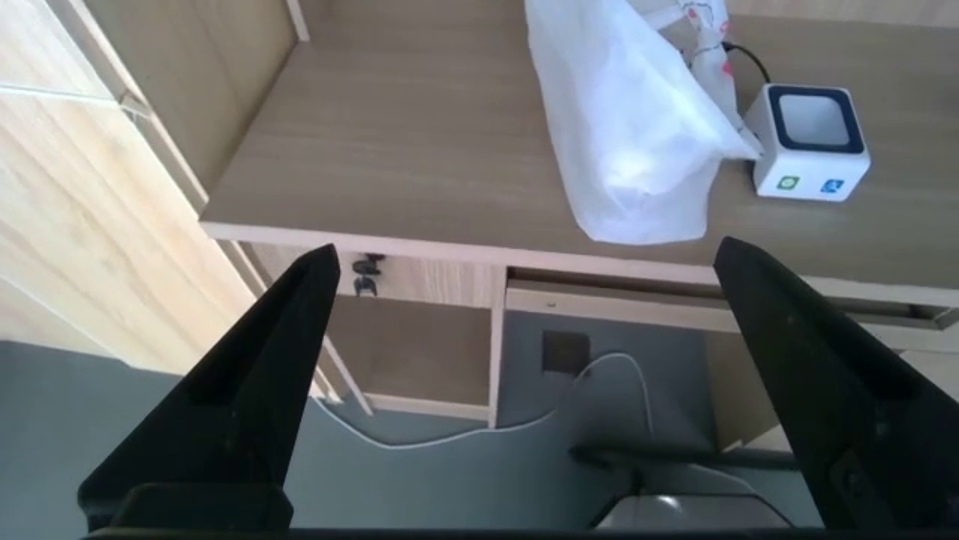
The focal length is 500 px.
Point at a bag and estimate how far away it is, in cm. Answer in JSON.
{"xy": [645, 120], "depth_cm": 38.2}
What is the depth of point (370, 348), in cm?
105.1
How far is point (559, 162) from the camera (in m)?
0.51
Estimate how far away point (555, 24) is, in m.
0.43
